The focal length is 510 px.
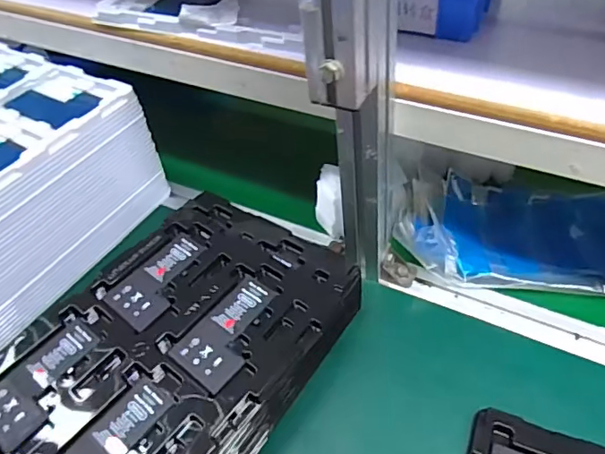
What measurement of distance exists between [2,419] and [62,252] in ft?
0.670

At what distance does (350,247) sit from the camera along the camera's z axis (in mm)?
547

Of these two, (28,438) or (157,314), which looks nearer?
(28,438)

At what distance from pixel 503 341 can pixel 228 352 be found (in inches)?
10.96

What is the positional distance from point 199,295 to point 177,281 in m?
0.031

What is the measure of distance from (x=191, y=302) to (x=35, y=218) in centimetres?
20.0

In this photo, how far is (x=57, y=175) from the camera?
21.36 inches

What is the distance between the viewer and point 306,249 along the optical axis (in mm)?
531

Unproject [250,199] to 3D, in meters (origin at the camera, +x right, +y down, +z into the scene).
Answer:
(-0.073, -0.041, 0.714)

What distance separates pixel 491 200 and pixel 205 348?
1.230 ft

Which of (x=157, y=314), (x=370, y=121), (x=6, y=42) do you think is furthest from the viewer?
(x=6, y=42)

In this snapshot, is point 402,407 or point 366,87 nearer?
point 366,87

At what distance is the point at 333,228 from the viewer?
608 mm

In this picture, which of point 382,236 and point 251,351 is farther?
point 382,236

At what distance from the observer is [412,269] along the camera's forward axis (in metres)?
0.570

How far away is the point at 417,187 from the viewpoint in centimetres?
60.0

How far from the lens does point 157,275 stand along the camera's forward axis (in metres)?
0.516

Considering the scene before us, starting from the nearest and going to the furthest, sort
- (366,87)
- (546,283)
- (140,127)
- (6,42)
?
(366,87) → (546,283) → (140,127) → (6,42)

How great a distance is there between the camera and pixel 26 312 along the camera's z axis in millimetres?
574

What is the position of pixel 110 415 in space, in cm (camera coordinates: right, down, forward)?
(-15.3, 14.9, 42.5)

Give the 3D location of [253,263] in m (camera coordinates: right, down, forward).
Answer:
(-0.048, 0.035, 0.514)

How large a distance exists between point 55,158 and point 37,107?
0.308 feet

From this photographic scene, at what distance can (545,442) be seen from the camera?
0.434m
